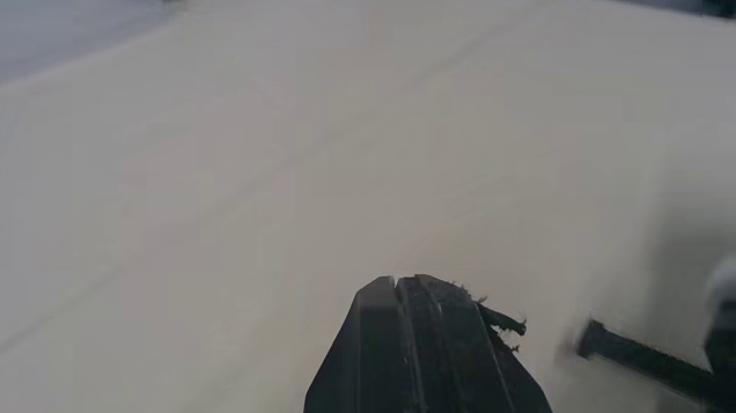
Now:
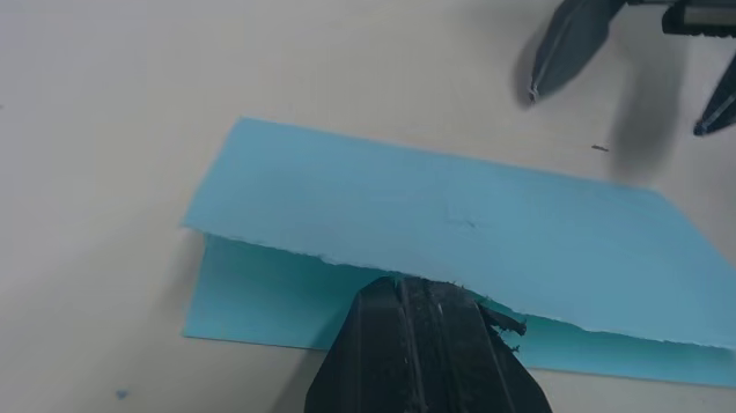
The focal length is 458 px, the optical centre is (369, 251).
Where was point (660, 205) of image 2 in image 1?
out of view
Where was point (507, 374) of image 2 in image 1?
on the gripper
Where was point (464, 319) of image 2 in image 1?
on the gripper
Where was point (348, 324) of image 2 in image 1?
on the gripper
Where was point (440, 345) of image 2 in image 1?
on the gripper
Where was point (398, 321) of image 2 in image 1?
on the gripper
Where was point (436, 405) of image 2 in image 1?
on the gripper
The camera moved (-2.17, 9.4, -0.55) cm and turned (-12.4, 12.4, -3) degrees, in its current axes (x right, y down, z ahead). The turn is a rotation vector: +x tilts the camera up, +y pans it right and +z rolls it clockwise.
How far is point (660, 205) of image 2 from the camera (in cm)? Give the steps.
Match in image 1: out of view, so can't triangulate
Depth ≈ 15.6 cm
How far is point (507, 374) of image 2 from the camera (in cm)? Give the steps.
Match in image 1: it moves with the camera, so can't triangulate
Depth ≈ 6.2 cm
